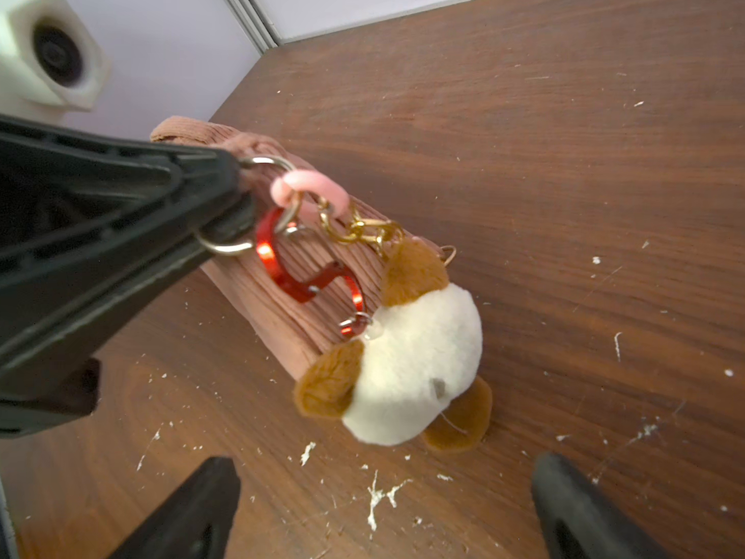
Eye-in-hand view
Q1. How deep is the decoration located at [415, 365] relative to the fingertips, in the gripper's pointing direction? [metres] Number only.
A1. 0.038

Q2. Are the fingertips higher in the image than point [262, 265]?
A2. No

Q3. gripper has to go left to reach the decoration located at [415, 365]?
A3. No

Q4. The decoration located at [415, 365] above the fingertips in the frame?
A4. Yes

